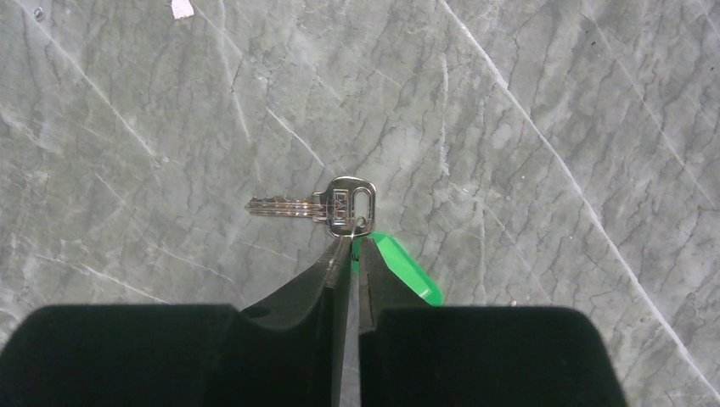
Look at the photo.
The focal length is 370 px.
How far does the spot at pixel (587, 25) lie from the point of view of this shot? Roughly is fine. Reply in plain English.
From the look of it, the spot at pixel (587, 25) is 140 millimetres from the camera.
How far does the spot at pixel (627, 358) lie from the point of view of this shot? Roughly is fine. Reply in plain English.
From the look of it, the spot at pixel (627, 358) is 166 millimetres from the camera.
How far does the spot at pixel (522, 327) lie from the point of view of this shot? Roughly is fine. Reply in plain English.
From the look of it, the spot at pixel (522, 327) is 32 millimetres from the camera.
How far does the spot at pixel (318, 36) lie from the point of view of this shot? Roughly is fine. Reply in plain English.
From the look of it, the spot at pixel (318, 36) is 141 millimetres from the camera.
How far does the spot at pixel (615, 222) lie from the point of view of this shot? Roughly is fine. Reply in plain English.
From the look of it, the spot at pixel (615, 222) is 154 millimetres from the camera.
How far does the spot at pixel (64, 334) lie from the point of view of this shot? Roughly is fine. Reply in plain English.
From the look of it, the spot at pixel (64, 334) is 32 millimetres from the camera.
